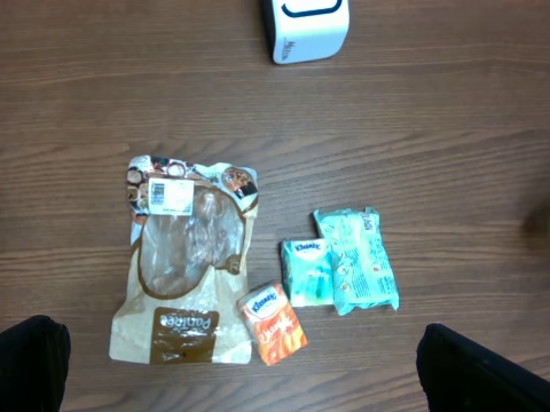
i need the depth for the spot at pixel (503,109)
Answer: 0.522 m
i need the depth for the spot at pixel (9,113)
Answer: 0.416 m
i need the depth for the spot at pixel (489,72)
Answer: 0.527 m
i need the depth for the spot at pixel (37,207)
Answer: 0.406 m
i need the depth for the spot at pixel (450,184)
Answer: 0.494 m
i need the depth for the spot at pixel (128,127)
Answer: 0.437 m
Quick one: depth of the spot at pixel (482,82)?
Answer: 0.523 m
Work out how far the spot at pixel (128,127) is from the spot at pixel (489,72).
Answer: 0.483 m
